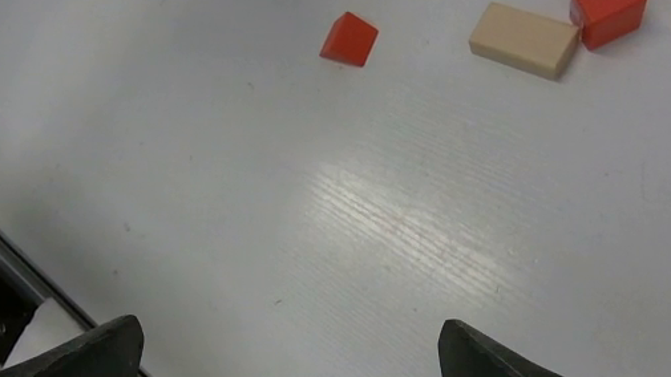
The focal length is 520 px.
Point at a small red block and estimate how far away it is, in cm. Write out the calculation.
Pixel: (348, 40)
Opposite edges: (340, 61), (360, 18)
Apparent size = sqrt((360 - 340)^2 + (61 - 18)^2) = 47 px
True size ≈ 3.4 cm
Depth = focal length * true size / apparent size = 520 * 3.4 / 47 = 37.6 cm
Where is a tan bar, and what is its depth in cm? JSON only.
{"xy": [524, 40], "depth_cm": 31.5}
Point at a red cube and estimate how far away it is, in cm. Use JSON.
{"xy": [609, 3], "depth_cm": 28.3}
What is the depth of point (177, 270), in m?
0.417
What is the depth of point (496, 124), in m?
0.329
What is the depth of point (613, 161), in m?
0.297
